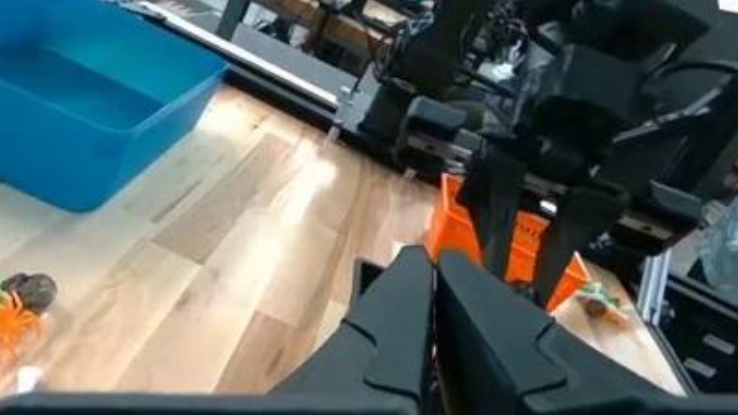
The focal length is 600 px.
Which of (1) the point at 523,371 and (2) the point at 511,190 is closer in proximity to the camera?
(1) the point at 523,371

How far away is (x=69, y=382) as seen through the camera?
0.926 feet

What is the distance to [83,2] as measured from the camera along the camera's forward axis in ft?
1.884

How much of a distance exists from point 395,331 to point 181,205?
41.0 cm

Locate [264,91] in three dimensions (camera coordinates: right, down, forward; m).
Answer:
(-0.130, -0.146, 0.745)

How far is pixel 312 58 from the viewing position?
5.664 ft

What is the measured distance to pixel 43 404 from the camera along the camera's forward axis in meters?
0.036

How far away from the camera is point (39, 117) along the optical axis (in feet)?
1.207

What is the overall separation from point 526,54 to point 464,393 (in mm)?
365

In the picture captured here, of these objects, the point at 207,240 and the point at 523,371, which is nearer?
the point at 523,371

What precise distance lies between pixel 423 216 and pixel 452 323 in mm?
573

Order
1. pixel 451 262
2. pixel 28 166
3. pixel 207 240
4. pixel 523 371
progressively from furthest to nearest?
pixel 207 240 → pixel 28 166 → pixel 451 262 → pixel 523 371

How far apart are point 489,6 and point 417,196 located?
0.759 ft

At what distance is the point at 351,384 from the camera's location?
6.1cm

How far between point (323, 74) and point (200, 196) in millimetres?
1234

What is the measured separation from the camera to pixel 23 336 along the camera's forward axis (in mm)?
291

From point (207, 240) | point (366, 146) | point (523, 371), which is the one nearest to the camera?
point (523, 371)

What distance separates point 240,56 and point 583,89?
605 millimetres

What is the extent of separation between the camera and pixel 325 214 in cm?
55.3

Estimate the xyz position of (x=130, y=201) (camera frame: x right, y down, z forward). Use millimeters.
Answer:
(-170, -4, 431)

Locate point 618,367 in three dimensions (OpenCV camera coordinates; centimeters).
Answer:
(2.7, 1.7, 6.5)

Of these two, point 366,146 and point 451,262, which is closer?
point 451,262

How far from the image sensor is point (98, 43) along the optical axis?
23.15 inches
